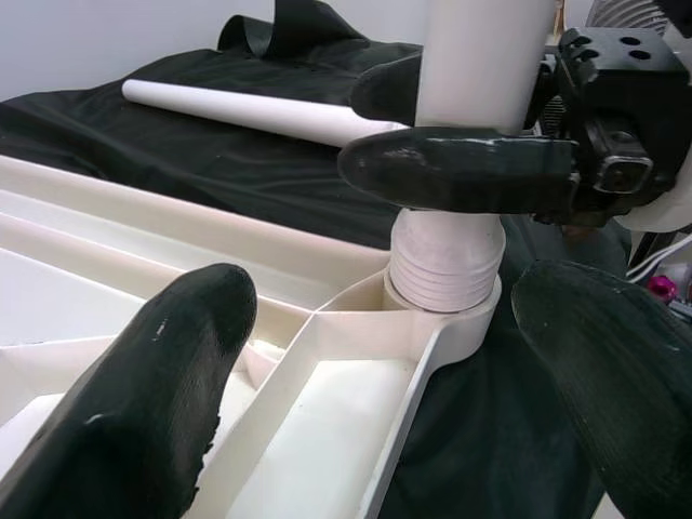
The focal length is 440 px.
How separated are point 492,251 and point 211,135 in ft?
1.07

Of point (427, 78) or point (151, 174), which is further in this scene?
point (151, 174)

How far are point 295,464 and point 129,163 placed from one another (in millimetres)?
309

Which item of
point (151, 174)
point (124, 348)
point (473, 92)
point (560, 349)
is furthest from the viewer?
point (151, 174)

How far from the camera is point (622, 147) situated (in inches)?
4.81

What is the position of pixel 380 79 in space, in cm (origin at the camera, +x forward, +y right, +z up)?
(19.5, 1.5, 8.0)

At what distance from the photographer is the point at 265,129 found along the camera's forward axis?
1.355 feet

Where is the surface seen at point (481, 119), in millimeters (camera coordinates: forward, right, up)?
(140, 44, 45)

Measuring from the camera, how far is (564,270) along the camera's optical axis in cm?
8.6

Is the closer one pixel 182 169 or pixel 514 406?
pixel 514 406

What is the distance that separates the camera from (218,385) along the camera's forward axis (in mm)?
80

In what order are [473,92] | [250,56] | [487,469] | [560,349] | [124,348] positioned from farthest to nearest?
[250,56]
[487,469]
[473,92]
[560,349]
[124,348]

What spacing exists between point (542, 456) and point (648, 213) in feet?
0.34

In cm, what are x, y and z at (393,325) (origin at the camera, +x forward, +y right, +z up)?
(19.2, 2.0, -3.0)

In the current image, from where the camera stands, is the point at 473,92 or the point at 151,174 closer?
the point at 473,92

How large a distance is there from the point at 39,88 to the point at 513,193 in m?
0.64

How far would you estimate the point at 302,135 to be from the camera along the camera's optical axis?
39.8cm

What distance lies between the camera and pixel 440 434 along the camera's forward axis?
17.9 centimetres

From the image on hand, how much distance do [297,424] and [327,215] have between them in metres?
0.17

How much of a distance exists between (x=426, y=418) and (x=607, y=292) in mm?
125

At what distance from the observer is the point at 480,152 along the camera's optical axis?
12.7 centimetres

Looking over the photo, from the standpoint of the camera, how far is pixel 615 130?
4.98 inches

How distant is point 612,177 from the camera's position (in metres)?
0.12
